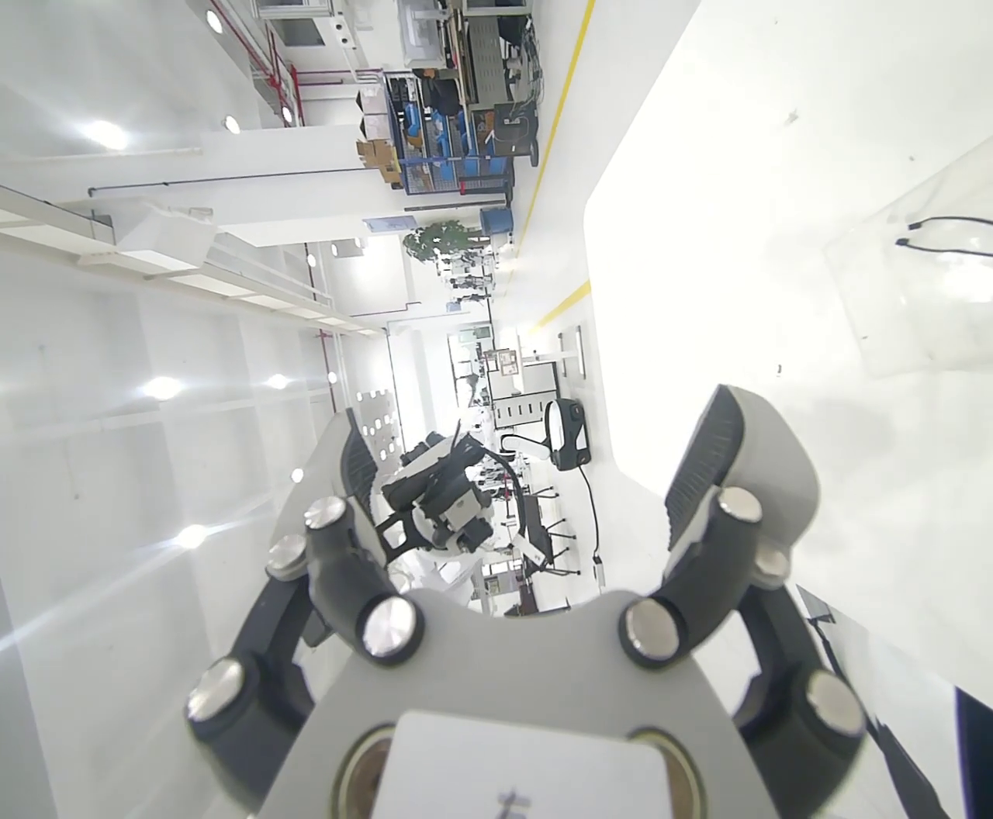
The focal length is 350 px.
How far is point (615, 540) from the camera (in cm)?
301.5
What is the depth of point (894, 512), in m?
0.24
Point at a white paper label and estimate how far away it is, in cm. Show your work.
Position in the image: (446, 766)
Edge pixels: (386, 765), (664, 765)
Size in the image = 664 - 386 = 278 px
True size ≈ 3.6 cm
Distance = focal length · true size / size in the image = 350 · 3.6 / 278 = 4.5 cm
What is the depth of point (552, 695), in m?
0.05
